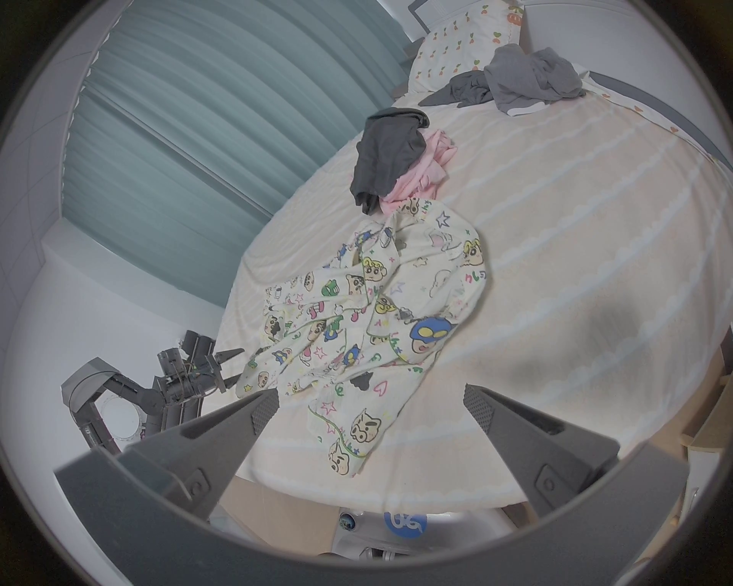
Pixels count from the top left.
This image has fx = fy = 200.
1. Where along the depth axis is pixel x=503, y=385, counting from the camera? Reply in plain English.
Somewhere near 16.2 centimeters.
2. distance from camera to pixel x=404, y=272? Reply in plain English.
Pixel x=404, y=272 sits about 29.4 centimeters away.
3. what is distance between pixel x=194, y=200 and pixel x=404, y=272
Reply in plain English.
roughly 194.2 centimeters
4. What's the distance from my viewpoint to pixel x=508, y=184? Reply in plain English.
I'd estimate 24.2 centimeters.
